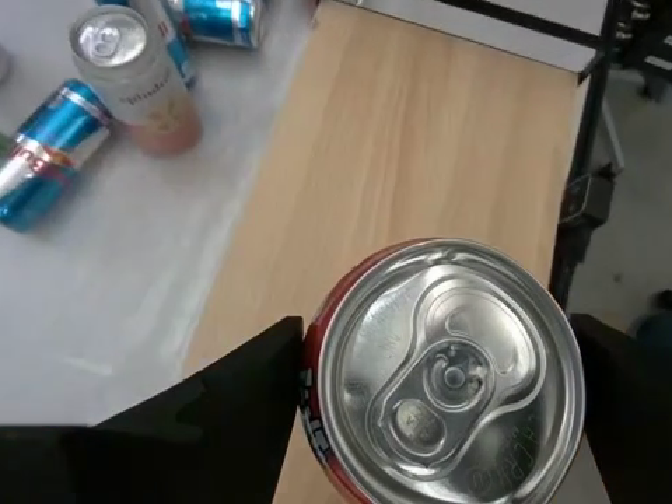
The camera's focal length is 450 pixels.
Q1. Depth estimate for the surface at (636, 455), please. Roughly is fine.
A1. The camera is 7 centimeters from the surface at (636, 455).

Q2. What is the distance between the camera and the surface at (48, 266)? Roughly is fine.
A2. Estimated at 42 centimeters.

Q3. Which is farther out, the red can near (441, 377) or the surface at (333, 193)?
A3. The farther one is the surface at (333, 193).

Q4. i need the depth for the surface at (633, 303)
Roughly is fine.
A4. Around 126 centimeters.

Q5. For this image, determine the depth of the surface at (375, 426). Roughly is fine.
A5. Approximately 8 centimeters.

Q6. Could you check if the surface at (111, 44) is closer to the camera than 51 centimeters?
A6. Yep.

